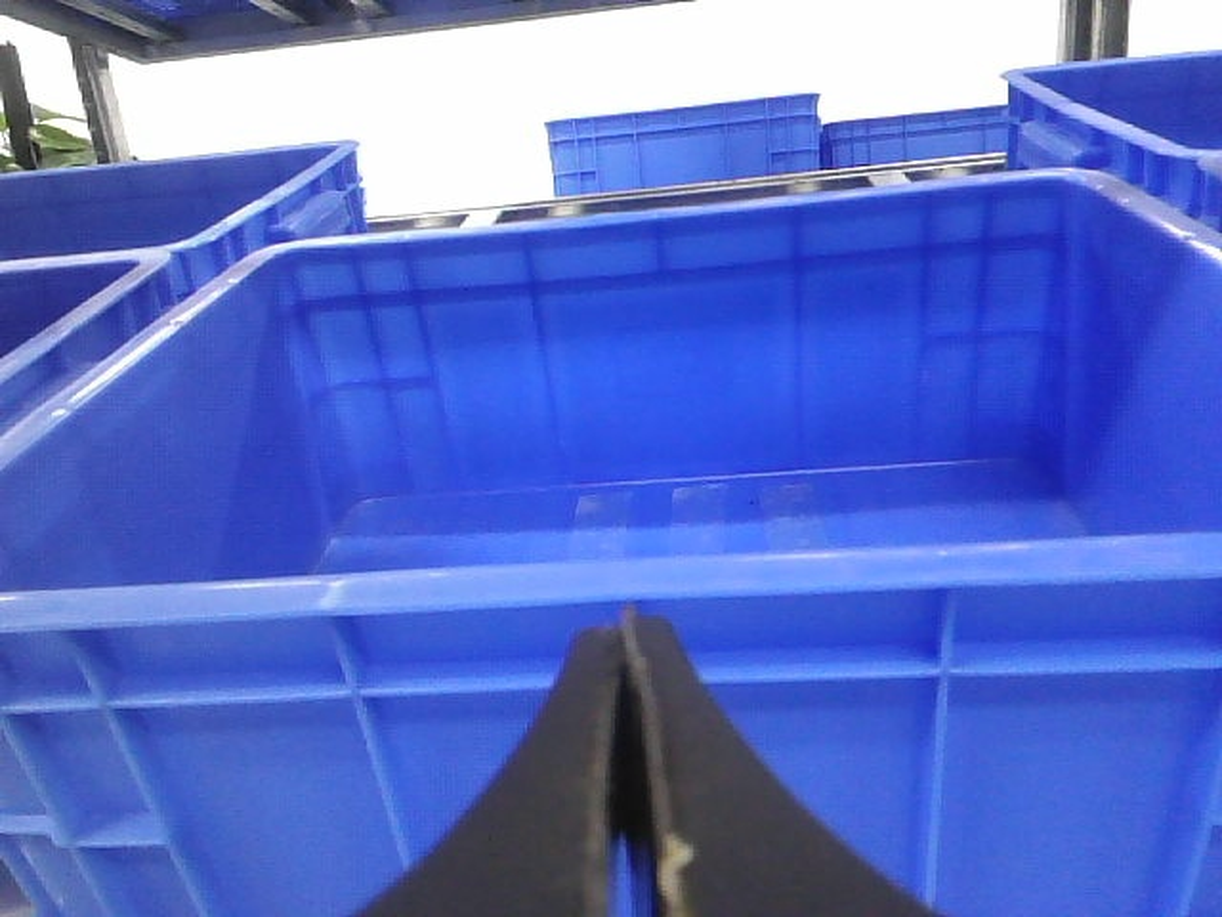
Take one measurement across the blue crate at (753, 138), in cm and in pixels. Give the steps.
True size ≈ 39.4 cm
Opposite edges: (552, 159), (818, 131)
Size in pixels = √((818 - 552)² + (159 - 131)²) = 267 px
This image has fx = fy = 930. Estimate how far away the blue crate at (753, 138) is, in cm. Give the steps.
Depth = focal length × true size / size in pixels = 930 × 39.4 / 267 = 137.2 cm
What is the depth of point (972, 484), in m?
0.50
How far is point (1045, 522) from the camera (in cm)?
46.4
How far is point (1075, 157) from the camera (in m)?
0.56
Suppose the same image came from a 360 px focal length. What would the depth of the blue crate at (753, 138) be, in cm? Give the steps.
Depth = focal length × true size / size in pixels = 360 × 39.4 / 267 = 53.1 cm
